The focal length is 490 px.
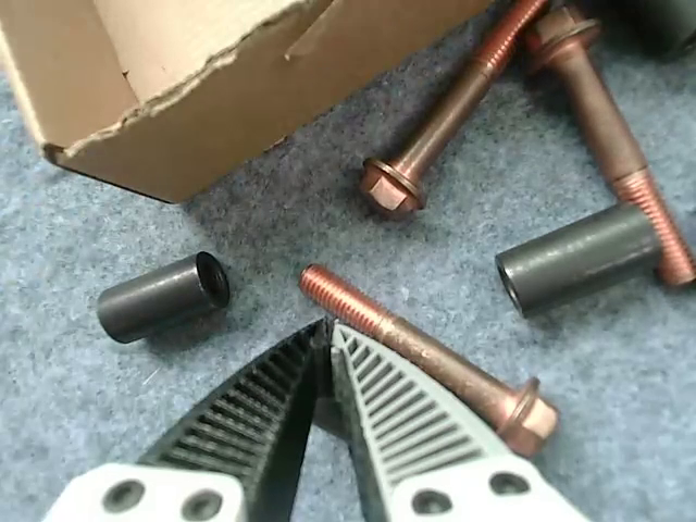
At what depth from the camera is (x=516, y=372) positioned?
0.131m

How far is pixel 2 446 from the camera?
0.162 m

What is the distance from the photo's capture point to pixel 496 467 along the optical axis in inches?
3.06

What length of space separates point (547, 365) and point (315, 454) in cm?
6.8

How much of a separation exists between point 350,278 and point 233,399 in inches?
2.14

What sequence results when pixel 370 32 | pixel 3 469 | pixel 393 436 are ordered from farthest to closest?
pixel 3 469
pixel 370 32
pixel 393 436

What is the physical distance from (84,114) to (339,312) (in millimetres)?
82

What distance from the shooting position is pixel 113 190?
0.163 metres

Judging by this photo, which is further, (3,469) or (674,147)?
(3,469)

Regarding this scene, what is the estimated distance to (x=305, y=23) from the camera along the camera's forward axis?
10.0cm

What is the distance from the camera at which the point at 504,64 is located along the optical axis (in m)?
0.136

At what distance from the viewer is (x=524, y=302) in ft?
0.389

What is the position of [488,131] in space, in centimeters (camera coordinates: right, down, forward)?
(4.0, -3.6, 13.9)

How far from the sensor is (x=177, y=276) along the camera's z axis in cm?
13.7

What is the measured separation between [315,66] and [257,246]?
5.6 centimetres

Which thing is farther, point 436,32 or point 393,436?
point 436,32

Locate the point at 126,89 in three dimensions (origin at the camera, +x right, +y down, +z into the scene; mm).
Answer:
(-70, -54, 155)

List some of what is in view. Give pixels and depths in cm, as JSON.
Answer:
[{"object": "sleeve", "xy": [164, 297], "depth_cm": 13.7}, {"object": "bolt", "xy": [424, 352], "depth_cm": 12.7}]
